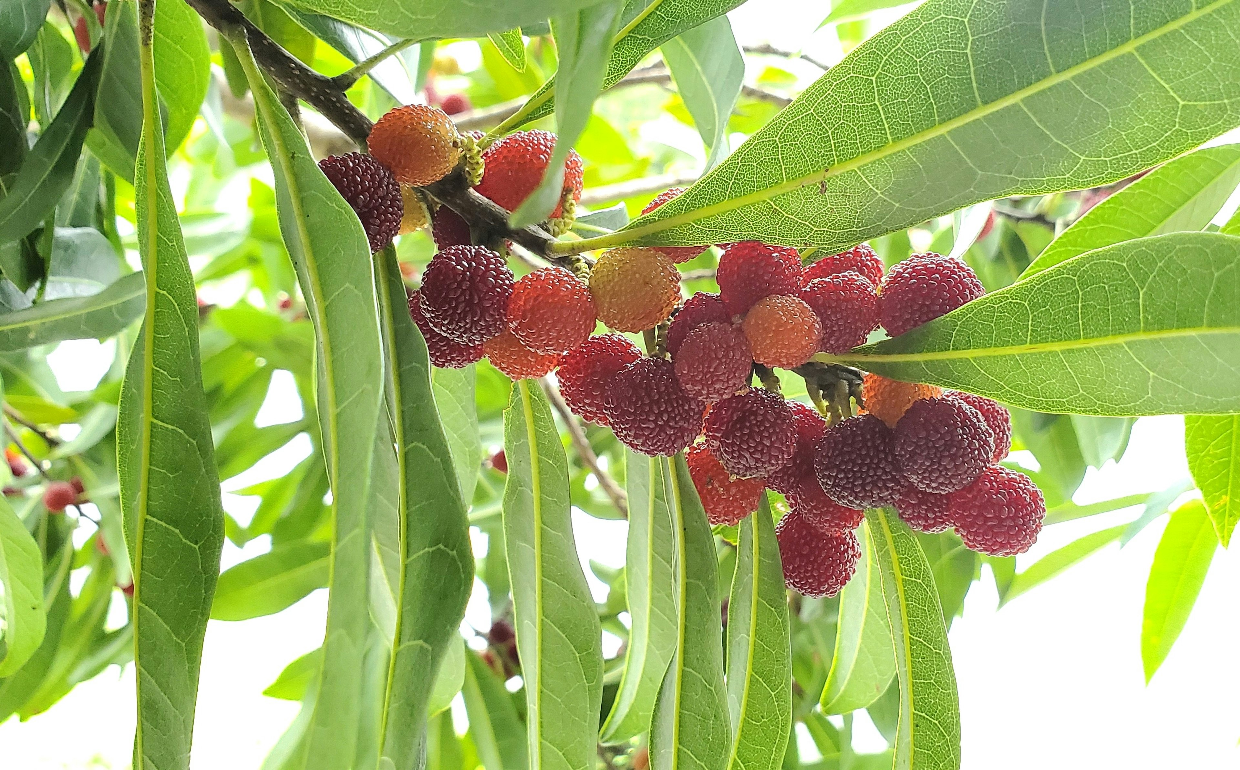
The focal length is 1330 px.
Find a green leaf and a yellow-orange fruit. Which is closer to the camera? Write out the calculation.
Green leaf: pixel (420, 527), depth ≈ 18.9 cm
Yellow-orange fruit: pixel (416, 144), depth ≈ 21.6 cm
Comparison: 18.9 < 21.6
Closer: green leaf
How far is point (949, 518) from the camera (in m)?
0.23
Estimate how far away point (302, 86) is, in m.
0.22
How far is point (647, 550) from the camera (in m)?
0.26
